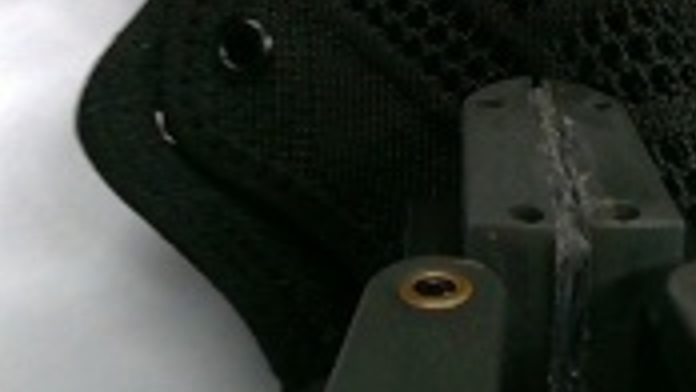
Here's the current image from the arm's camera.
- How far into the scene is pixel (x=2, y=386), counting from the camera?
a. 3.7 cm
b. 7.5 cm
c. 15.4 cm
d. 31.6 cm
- c
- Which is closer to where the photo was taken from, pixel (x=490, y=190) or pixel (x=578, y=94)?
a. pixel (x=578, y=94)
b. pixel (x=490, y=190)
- b
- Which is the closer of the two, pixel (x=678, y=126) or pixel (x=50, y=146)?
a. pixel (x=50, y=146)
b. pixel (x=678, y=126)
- b
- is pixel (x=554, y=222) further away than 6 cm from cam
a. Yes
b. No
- a
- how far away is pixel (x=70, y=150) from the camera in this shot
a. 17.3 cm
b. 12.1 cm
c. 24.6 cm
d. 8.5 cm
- a
